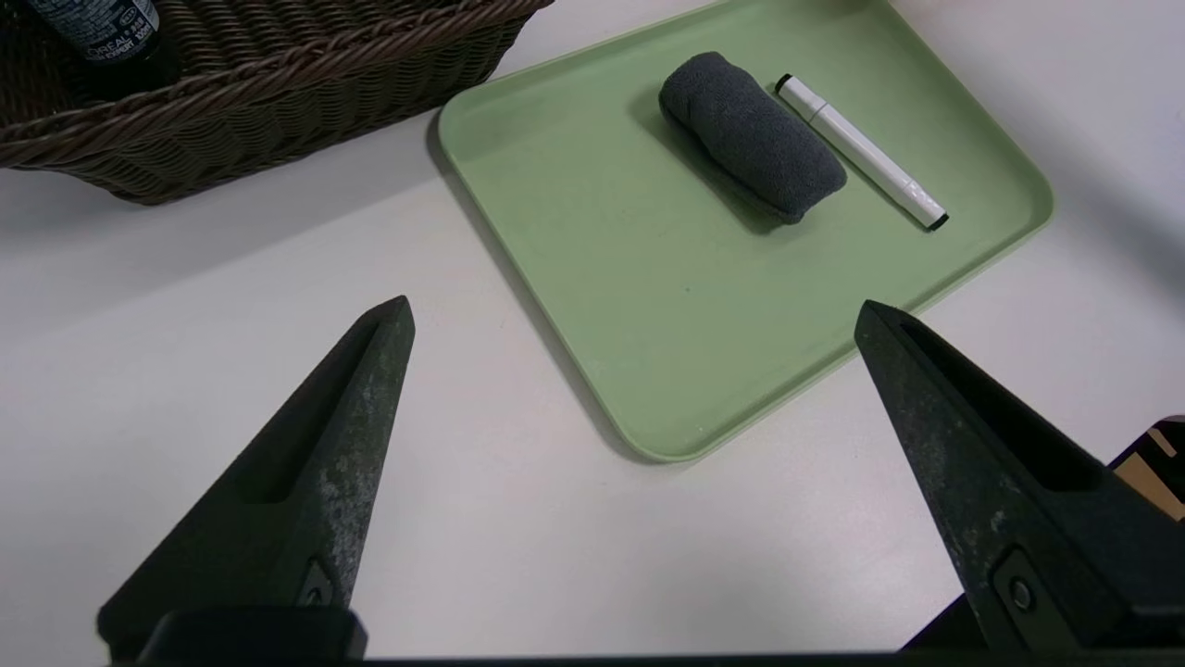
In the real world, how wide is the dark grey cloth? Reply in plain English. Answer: A gripper closing on the dark grey cloth needs an opening of about 5.3 cm.
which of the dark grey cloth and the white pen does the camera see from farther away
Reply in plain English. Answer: Between the dark grey cloth and the white pen, the one lying at greater depth is the white pen.
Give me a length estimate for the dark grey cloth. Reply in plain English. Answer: The longest side of the dark grey cloth is approximately 12.0 cm.
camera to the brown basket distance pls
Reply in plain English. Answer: From where the picture was taken, the brown basket is about 27.0 cm away.
